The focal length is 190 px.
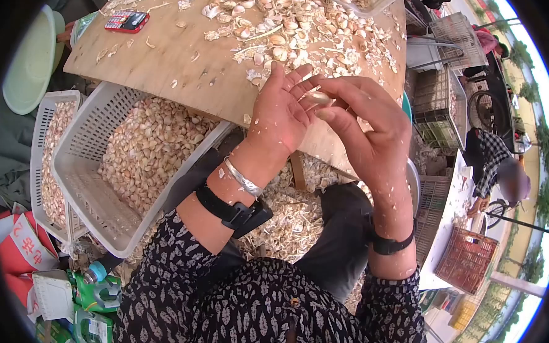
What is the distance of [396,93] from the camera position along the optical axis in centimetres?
40.9

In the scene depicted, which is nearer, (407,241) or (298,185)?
(407,241)

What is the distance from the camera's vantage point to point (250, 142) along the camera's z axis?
0.220 metres

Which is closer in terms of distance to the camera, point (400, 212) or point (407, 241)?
point (400, 212)

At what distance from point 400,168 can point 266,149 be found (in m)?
0.146

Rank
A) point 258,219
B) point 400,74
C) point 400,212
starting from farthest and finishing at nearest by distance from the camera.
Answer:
point 400,74, point 258,219, point 400,212

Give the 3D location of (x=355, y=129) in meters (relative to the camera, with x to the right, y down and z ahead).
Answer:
(0.070, -0.038, 0.153)

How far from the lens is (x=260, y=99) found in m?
0.220

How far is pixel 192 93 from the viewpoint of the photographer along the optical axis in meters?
0.287

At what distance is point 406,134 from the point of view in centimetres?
13.1

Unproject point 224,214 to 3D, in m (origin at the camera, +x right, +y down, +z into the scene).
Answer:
(-0.060, 0.052, 0.219)

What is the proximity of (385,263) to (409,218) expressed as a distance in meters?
0.093

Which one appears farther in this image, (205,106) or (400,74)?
(400,74)

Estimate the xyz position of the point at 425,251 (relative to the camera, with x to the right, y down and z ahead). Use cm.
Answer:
(83.0, 43.2, 72.6)

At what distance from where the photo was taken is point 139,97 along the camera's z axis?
489 millimetres

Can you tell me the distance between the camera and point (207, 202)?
0.217m

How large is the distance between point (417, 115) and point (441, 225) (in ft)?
2.317

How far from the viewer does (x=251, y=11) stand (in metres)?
0.294

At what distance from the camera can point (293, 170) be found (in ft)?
1.709

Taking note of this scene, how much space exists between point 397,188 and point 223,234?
20.9 centimetres

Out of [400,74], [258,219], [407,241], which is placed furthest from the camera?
[400,74]

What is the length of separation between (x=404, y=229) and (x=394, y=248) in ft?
0.126

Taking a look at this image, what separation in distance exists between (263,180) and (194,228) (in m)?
0.104
